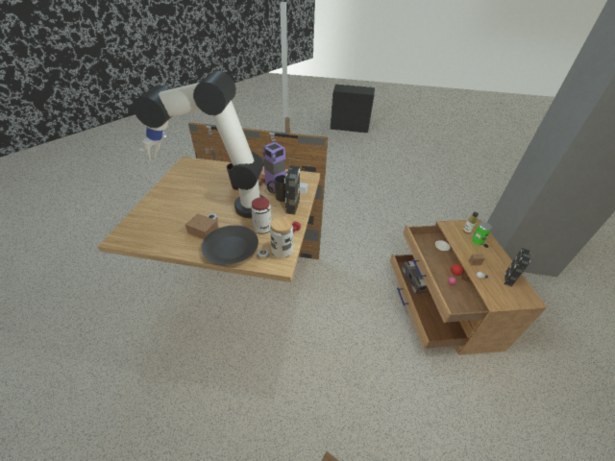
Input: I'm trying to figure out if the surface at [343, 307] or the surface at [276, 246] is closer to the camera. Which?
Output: The surface at [276, 246].
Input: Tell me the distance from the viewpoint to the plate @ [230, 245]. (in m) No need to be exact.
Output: 1.2 meters.
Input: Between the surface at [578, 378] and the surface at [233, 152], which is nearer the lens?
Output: The surface at [233, 152].
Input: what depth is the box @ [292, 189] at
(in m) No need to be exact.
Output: 1.3 meters.
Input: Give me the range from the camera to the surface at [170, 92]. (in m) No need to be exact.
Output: 1.0 meters.
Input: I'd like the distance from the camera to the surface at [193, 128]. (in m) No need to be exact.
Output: 1.7 meters.
